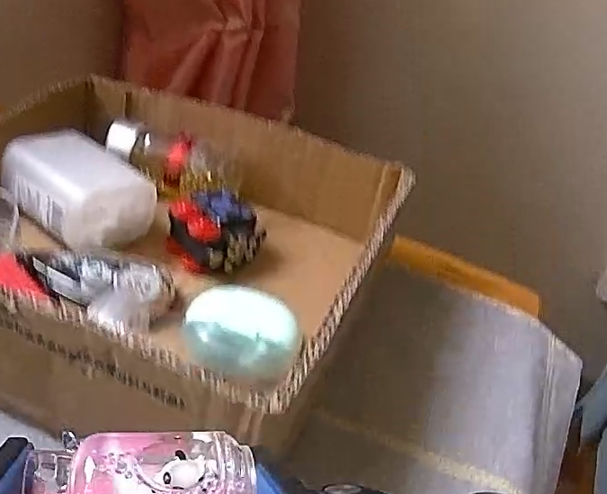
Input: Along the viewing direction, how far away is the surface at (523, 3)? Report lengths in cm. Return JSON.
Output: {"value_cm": 96.8}
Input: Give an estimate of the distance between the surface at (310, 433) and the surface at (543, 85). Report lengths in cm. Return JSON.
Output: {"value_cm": 86.1}
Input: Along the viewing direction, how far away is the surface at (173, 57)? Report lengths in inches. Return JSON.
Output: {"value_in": 33.8}
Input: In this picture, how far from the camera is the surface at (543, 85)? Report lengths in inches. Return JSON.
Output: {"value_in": 40.0}
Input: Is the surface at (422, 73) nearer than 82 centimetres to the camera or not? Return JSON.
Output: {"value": false}
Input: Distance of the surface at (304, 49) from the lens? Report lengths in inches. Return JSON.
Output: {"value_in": 44.6}
